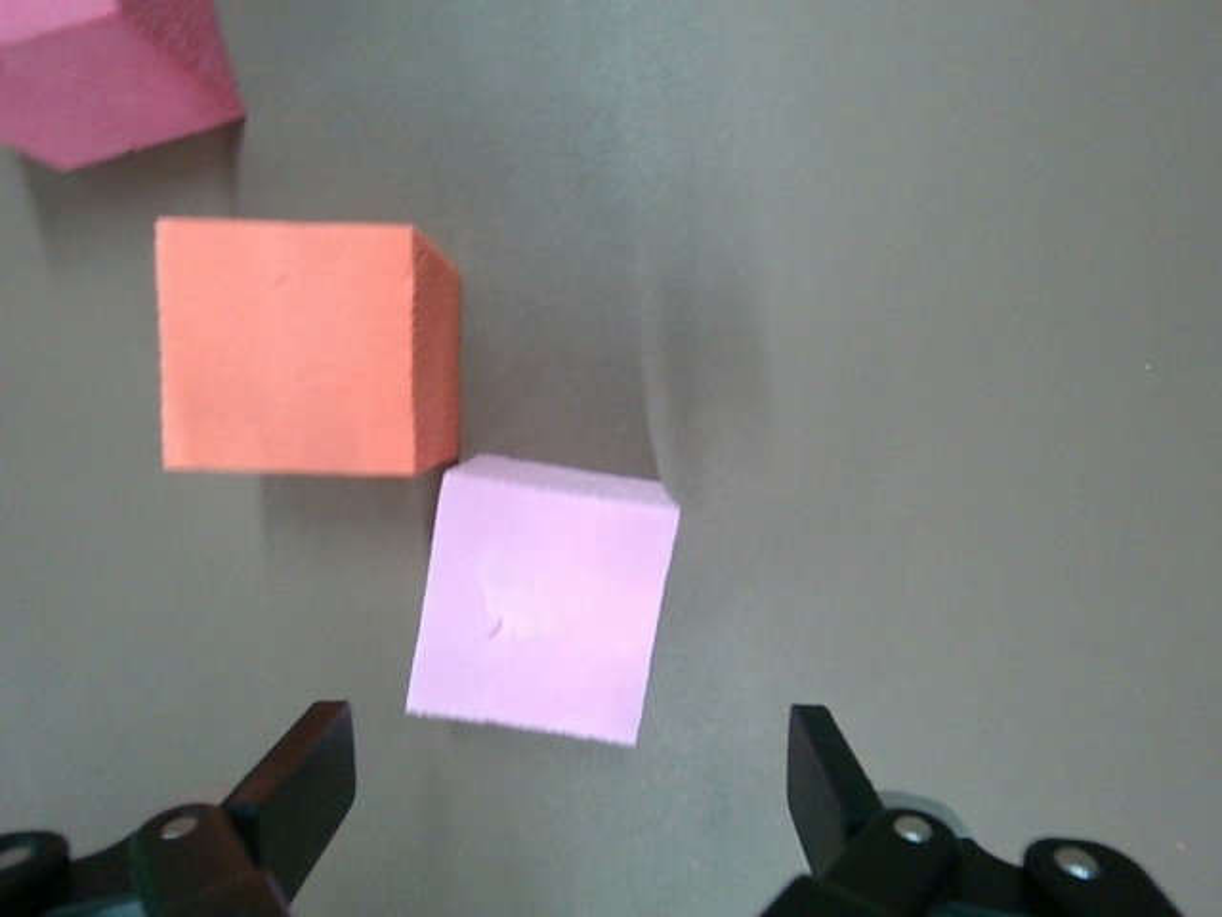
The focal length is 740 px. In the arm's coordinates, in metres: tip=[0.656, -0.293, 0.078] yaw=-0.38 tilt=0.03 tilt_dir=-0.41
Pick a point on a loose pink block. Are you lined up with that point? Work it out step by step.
Loose pink block: at (545, 597)
Spot straight below the gripper: (573, 703)
Gap right in the image ≈ -0.006 m
Gap up in the image ≈ 0.028 m
Image right, in the arm's axes = (cos(yaw), sin(yaw)) = (cos(-0.38), sin(-0.38)) = (0.929, -0.371)
Image up, in the arm's axes = (-sin(yaw), cos(yaw)) = (0.371, 0.929)
Move = gap right × image right + gap up × image up = -0.006 × (0.929, -0.371) + 0.028 × (0.371, 0.929) = (0.005, 0.028) m
New position = tip + move = (0.656, -0.293) + (0.005, 0.028) = (0.661, -0.265) m
Distance to move = √(0.005² + 0.028²) = 0.028 m
Lined up (within 0.02 m)? 0.028 ≥ 0.02, so no
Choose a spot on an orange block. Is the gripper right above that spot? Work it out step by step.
Orange block: at (287, 373)
Spot straight below the gripper: (573, 703)
Gap right in the image ≈ -0.067 m
Gap up in the image ≈ 0.084 m
Image right, in the arm's axes = (cos(yaw), sin(yaw)) = (cos(-0.38), sin(-0.38)) = (0.929, -0.371)
Image up, in the arm's axes = (-sin(yaw), cos(yaw)) = (0.371, 0.929)
Move = gap right × image right + gap up × image up = -0.067 × (0.929, -0.371) + 0.084 × (0.371, 0.929) = (-0.031, 0.103) m
New position = tip + move = (0.656, -0.293) + (-0.031, 0.103) = (0.625, -0.190) m
Distance to move = √((-0.031)² + 0.103²) = 0.108 m
Lined up (within 0.02 m)? 0.108 ≥ 0.02, so no
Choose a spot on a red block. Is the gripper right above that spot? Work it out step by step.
Red block: at (96, 79)
Spot straight below the gripper: (573, 703)
Gap right in the image ≈ -0.120 m
Gap up in the image ≈ 0.162 m
Image right, in the arm's axes = (cos(yaw), sin(yaw)) = (cos(-0.38), sin(-0.38)) = (0.929, -0.371)
Image up, in the arm's axes = (-sin(yaw), cos(yaw)) = (0.371, 0.929)
Move = gap right × image right + gap up × image up = -0.120 × (0.929, -0.371) + 0.162 × (0.371, 0.929) = (-0.051, 0.195) m
New position = tip + move = (0.656, -0.293) + (-0.051, 0.195) = (0.605, -0.098) m
Distance to move = √((-0.051)² + 0.195²) = 0.202 m
Lined up (within 0.02 m)? 0.202 ≥ 0.02, so no
